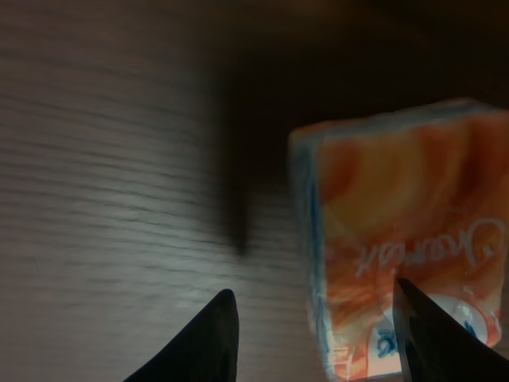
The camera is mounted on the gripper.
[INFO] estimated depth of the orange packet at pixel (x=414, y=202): 0.09 m
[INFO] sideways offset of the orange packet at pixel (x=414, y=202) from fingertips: right 0.03 m
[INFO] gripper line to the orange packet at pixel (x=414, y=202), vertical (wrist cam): up 0.03 m
